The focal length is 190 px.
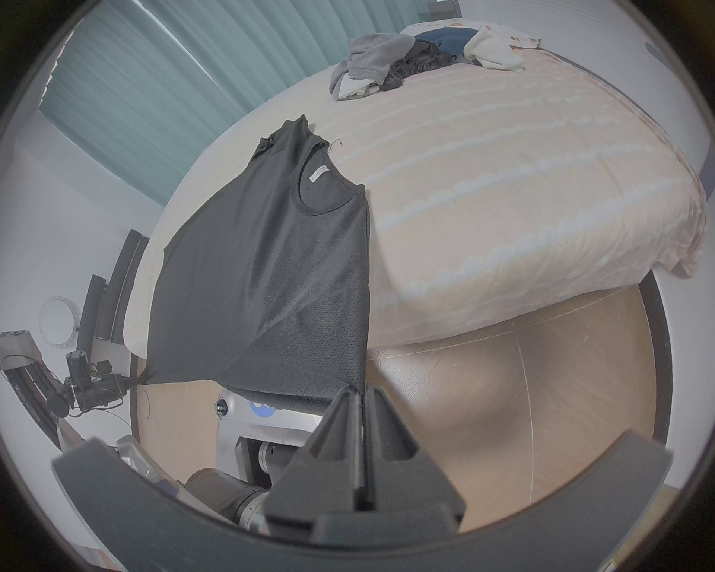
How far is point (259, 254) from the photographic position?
0.237m

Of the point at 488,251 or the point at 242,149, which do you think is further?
the point at 242,149

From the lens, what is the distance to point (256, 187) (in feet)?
1.040

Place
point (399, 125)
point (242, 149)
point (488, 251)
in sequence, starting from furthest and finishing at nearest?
point (242, 149) > point (399, 125) > point (488, 251)

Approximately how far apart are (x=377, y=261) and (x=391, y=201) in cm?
7.0

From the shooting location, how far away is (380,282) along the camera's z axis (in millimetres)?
182

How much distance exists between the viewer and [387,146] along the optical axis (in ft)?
0.766

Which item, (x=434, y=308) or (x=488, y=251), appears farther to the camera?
(x=434, y=308)

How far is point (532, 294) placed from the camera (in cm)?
16.6

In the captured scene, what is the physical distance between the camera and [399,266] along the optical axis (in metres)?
0.176

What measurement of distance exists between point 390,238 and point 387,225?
0.016 metres

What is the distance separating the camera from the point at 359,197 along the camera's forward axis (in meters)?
0.209

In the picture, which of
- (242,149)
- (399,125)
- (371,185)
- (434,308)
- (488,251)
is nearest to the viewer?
(488,251)

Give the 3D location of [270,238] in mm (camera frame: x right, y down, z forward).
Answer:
(-117, -65, 244)

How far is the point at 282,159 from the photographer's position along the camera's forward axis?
12.12 inches

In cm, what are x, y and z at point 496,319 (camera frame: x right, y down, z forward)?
(17.0, 4.1, 20.1)

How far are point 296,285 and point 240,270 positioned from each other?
119 mm

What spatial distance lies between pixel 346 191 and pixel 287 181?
0.124 m

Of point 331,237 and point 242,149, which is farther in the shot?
point 242,149

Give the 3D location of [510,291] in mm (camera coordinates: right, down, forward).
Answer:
(155, 6, 162)

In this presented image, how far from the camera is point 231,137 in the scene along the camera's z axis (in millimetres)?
730

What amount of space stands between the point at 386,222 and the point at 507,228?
11.8cm

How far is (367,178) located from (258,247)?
0.557ft
